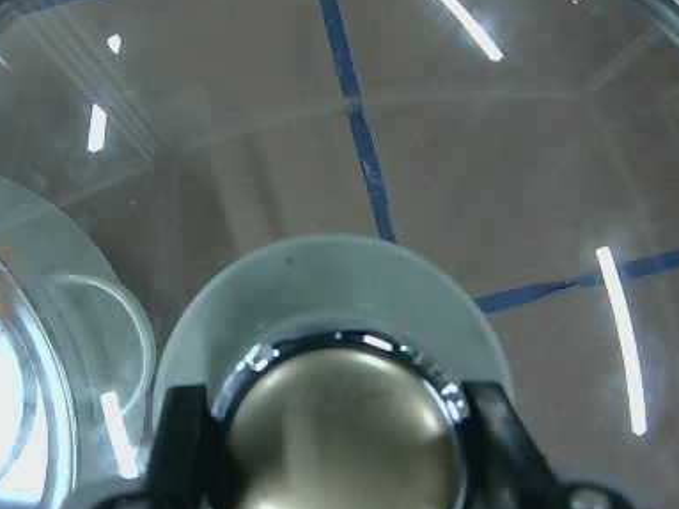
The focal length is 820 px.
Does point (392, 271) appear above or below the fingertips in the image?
Above.
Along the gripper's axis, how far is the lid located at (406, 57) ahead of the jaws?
31.5 centimeters.
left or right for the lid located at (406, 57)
Right.
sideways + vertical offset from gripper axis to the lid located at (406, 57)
6.4 centimeters to the right / 6.6 centimeters up.
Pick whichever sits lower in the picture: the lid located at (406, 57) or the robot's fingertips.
The robot's fingertips.
